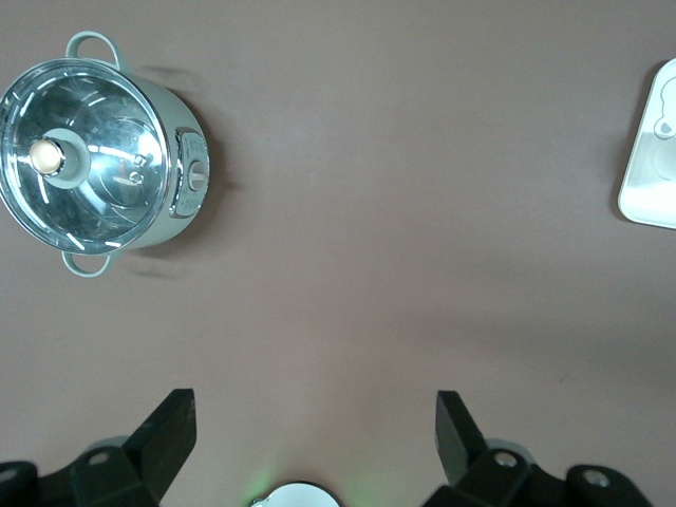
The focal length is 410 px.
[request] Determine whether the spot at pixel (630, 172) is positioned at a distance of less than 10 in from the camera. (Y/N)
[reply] N
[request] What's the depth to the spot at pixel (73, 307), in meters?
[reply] About 0.694 m.
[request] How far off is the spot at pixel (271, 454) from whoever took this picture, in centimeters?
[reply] The spot at pixel (271, 454) sits about 70.3 cm away.
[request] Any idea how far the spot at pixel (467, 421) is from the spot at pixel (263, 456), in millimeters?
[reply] My estimate is 672 mm.
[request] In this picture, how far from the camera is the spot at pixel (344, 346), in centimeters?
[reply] It's about 65.8 cm away.
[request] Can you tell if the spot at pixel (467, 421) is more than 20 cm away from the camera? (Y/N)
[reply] N
